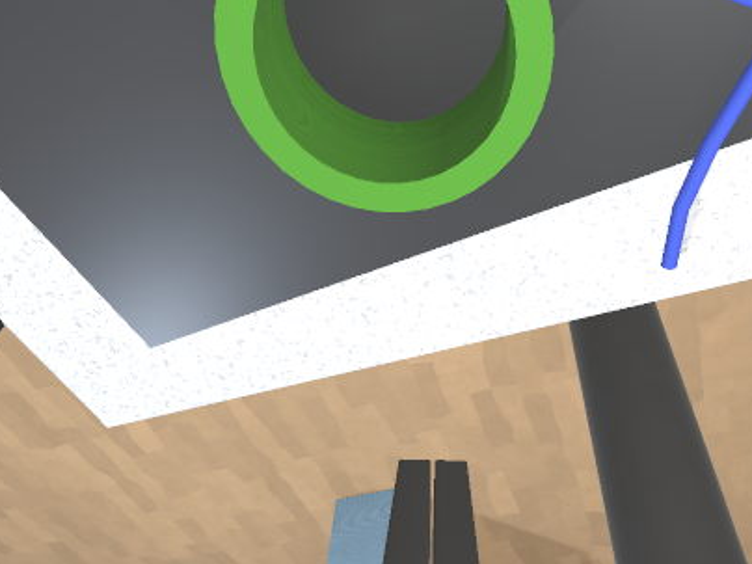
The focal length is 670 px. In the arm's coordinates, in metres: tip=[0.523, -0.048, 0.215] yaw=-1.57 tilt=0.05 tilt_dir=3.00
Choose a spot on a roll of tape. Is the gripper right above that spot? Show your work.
Roll of tape: pixel (356, 140)
Going straight down, the gripper lands at: (440, 203)
Error right in the picture: about -0.030 m
Error up in the picture: about 0.010 m
Picture right, in the arm's axes = (cos(yaw), sin(yaw)) = (cos(-1.57), sin(-1.57)) = (0.001, -1.000)
Picture up, in the arm's axes = (-sin(yaw), cos(yaw)) = (1.000, 0.001)
Move = error right * picture right + error up * picture up = -0.030 * (0.001, -1.000) + 0.010 * (1.000, 0.001) = (0.010, 0.030) m
New position = tip + move = (0.523, -0.048) + (0.010, 0.030) = (0.533, -0.018) m
Length of the move = sqrt(0.010^2 + 0.030^2) = 0.032 m
Lined up (within 0.02 m)? 0.032 >= 0.02, so no
